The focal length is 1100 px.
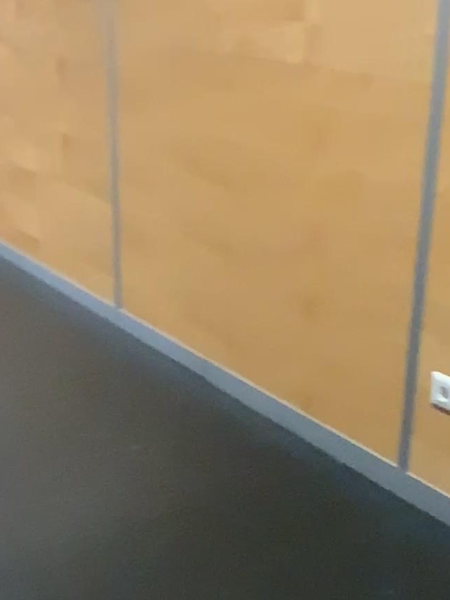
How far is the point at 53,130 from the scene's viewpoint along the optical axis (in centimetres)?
439

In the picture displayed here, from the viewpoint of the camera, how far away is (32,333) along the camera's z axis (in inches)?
166

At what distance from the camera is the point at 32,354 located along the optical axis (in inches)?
157

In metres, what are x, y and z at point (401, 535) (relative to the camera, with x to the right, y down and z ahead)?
(0.44, 0.59, 2.77)

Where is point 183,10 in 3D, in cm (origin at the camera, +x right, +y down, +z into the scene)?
(-13, -88, 347)

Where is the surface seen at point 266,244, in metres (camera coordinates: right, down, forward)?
(0.12, -0.16, 3.31)

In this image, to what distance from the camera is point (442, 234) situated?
268 cm

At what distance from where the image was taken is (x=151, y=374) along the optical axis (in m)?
3.82

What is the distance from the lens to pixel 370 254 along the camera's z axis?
9.62 ft

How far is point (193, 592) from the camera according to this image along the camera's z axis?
250 centimetres

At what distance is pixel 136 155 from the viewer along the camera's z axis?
152 inches

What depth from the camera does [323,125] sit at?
300 cm
